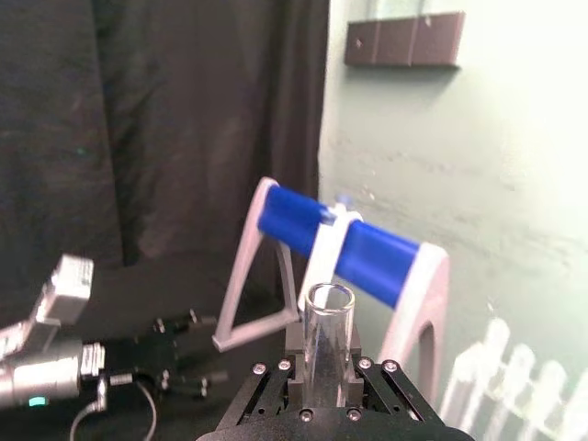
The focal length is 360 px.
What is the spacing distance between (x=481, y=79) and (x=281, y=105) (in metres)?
0.420

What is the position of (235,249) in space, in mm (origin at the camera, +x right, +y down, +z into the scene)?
(-151, 74, 950)

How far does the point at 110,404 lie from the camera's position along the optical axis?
462 millimetres

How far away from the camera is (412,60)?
0.711m

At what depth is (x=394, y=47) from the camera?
28.88 inches

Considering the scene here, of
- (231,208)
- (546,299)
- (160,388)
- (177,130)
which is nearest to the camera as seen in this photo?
(160,388)

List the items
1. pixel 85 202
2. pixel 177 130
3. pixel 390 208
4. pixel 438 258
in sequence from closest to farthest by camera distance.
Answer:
pixel 438 258 → pixel 85 202 → pixel 177 130 → pixel 390 208

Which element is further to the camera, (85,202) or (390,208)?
(390,208)

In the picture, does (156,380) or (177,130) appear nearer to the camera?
(156,380)

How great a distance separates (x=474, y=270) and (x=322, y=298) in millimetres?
668

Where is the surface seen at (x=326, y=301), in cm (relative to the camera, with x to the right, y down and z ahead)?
(1.3, 3.2, 14.2)

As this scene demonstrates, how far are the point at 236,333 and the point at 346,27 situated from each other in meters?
0.704

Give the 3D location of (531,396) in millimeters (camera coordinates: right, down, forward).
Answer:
(200, 147, 301)

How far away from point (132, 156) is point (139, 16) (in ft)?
0.841

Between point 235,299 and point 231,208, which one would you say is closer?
point 235,299

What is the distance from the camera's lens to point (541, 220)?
24.00 inches

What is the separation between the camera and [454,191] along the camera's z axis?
71.6 cm

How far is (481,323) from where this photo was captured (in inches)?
28.31

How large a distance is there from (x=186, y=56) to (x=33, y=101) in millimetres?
284

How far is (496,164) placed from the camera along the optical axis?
0.647 m

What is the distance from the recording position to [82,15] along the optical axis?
59.3 cm

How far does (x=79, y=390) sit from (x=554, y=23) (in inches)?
31.52

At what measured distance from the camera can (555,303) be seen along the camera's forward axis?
24.26 inches
